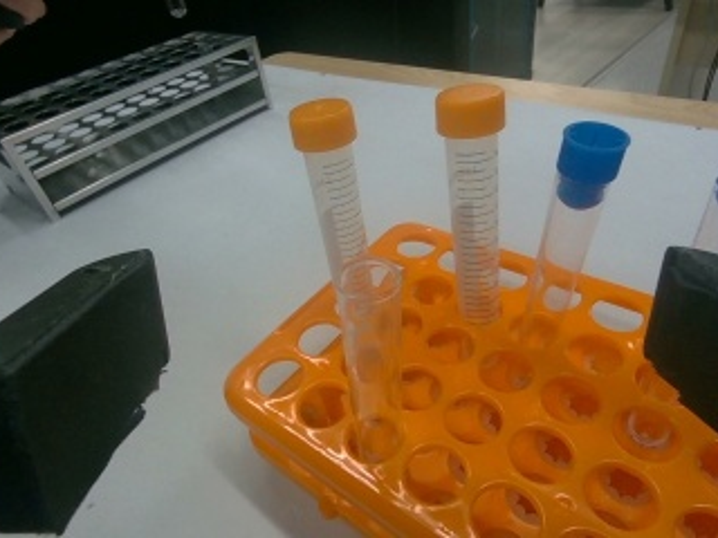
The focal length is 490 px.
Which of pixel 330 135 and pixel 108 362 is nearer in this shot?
pixel 108 362

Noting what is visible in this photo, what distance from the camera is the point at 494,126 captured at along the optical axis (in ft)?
0.474

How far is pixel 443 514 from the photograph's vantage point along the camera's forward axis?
13.3 centimetres

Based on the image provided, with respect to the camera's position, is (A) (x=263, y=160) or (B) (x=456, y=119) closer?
(B) (x=456, y=119)

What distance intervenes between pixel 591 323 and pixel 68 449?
166mm

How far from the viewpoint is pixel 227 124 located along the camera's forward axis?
19.60 inches

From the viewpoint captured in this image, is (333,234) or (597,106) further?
(597,106)

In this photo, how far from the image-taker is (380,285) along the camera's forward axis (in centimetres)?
11.4

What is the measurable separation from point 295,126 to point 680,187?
279 millimetres

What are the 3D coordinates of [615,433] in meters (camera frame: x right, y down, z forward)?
(0.077, 0.049, 0.143)

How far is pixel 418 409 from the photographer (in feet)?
0.539

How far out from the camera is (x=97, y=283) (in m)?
0.073

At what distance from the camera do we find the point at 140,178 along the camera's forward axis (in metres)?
0.438

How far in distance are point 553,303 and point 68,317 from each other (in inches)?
5.59

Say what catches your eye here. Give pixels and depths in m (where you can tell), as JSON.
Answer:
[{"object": "orange rack", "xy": [521, 447], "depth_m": 0.148}, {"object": "open clear tube", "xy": [371, 337]}, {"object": "metal rack", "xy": [120, 106], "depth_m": 0.424}]

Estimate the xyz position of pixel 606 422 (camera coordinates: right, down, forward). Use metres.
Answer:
(0.075, 0.047, 0.145)

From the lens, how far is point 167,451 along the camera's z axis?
0.219 meters

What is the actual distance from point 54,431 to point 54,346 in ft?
0.035
